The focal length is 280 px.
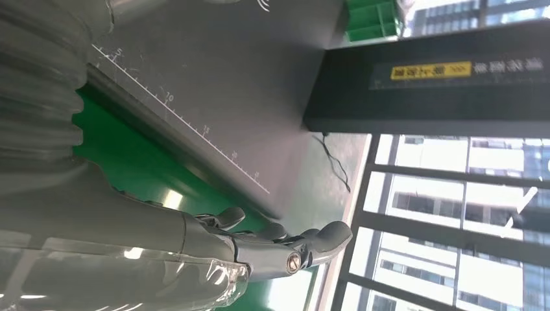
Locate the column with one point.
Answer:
[422,84]

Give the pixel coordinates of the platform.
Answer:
[214,84]

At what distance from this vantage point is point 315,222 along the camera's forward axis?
583 mm

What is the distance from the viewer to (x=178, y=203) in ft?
1.194
